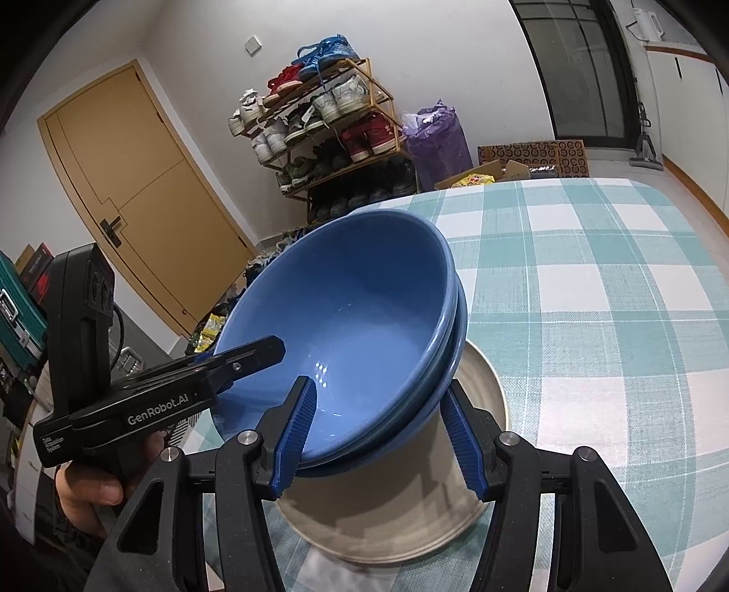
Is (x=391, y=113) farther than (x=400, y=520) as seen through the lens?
Yes

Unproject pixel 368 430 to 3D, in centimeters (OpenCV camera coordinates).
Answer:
(-0.3, 3.9, 9.1)

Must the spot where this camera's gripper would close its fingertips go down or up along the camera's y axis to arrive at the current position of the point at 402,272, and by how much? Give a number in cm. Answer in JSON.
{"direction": "up", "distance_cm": 6.6}

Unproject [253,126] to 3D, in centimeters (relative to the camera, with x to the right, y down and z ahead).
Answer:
(-59.3, -90.4, 101.1)

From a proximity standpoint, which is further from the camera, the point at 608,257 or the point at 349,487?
the point at 608,257

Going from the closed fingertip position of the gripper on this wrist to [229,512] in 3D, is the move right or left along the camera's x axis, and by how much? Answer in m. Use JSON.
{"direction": "left", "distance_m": 0.035}

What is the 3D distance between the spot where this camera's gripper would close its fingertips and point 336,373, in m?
0.08

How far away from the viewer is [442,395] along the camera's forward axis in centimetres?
10.7

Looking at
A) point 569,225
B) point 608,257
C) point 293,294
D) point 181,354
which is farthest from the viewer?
point 181,354

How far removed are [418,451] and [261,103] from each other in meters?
1.41

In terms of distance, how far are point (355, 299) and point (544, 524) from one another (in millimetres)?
220

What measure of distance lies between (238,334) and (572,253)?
14.15 inches

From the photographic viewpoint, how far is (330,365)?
0.21m

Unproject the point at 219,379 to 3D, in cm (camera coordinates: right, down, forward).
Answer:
(-8.7, 3.5, 13.3)

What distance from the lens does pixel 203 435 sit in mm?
308

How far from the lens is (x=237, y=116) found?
3.153 feet

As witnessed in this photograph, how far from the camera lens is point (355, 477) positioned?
189mm

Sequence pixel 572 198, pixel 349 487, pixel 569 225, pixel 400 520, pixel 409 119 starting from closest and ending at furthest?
pixel 400 520
pixel 349 487
pixel 569 225
pixel 572 198
pixel 409 119

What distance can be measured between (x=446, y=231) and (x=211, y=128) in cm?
194.9

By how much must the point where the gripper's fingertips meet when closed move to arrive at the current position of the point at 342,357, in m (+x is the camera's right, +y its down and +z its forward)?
(-0.027, -0.005, 0.076)

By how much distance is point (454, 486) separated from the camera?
0.515ft

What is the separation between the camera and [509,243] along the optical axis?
331 mm

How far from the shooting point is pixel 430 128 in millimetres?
758

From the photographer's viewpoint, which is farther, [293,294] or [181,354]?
[181,354]

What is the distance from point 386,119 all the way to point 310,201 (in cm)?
67.5

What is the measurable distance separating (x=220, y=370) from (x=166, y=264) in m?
1.93

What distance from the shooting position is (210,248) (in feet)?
5.77
